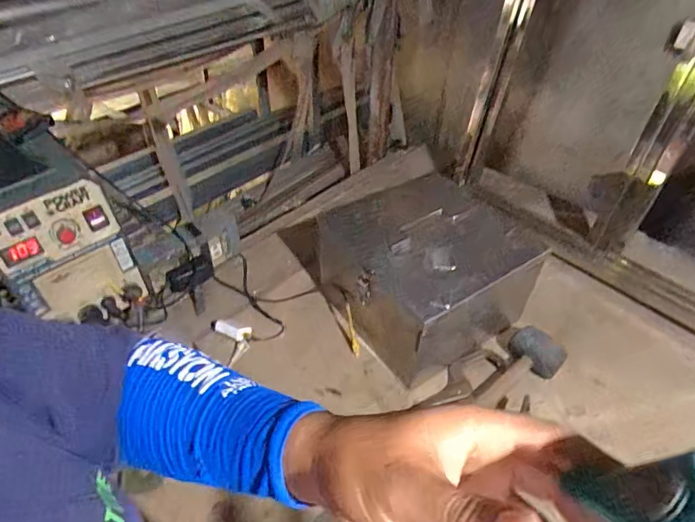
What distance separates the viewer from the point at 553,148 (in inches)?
80.15

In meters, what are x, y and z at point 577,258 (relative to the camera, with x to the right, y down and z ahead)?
(0.552, -0.007, 1.102)

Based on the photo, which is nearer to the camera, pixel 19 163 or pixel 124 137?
pixel 19 163

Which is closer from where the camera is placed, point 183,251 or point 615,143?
point 183,251

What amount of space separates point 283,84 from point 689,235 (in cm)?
164.0

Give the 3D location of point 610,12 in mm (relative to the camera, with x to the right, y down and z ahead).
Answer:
(943, -890, 1646)

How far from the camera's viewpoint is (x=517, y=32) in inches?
45.20

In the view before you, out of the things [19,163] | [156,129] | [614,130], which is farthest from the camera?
[614,130]

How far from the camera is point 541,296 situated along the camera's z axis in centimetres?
99.9

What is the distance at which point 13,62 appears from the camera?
758mm

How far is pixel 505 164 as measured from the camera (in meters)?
2.040

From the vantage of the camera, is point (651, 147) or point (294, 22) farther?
point (294, 22)

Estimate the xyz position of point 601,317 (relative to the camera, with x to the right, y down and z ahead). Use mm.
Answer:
(546, 120, 984)

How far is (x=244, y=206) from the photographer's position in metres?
1.545

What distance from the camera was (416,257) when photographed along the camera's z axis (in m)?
0.800

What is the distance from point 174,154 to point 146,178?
133 millimetres

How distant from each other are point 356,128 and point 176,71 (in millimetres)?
925

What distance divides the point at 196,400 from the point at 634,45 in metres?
1.986

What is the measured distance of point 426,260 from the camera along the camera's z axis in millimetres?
788

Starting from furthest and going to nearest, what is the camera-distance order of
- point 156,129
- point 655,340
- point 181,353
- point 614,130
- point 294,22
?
point 614,130, point 156,129, point 294,22, point 655,340, point 181,353

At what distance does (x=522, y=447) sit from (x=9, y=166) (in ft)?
2.155

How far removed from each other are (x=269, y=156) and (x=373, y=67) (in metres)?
0.550

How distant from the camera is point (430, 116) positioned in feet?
7.014
